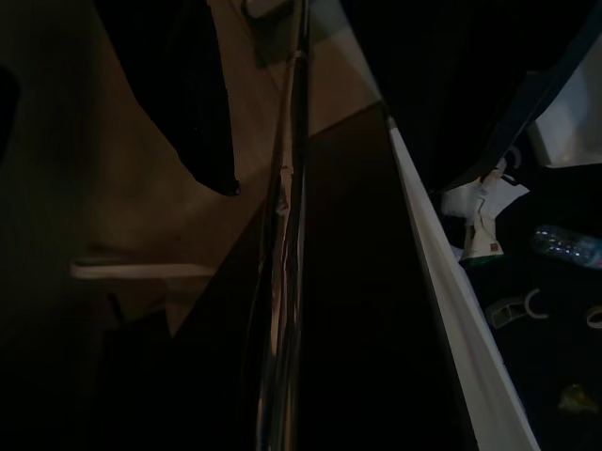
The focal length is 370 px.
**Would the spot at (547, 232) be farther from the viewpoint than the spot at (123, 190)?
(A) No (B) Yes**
(A)

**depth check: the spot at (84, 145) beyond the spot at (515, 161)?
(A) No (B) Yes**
(B)

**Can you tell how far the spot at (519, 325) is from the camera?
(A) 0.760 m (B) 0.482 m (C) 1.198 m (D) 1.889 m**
(A)

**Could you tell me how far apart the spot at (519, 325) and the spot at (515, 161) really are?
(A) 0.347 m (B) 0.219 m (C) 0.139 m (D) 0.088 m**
(A)

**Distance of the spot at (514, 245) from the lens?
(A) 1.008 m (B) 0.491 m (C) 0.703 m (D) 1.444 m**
(C)

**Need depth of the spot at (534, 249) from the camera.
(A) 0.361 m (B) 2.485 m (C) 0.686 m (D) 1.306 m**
(C)

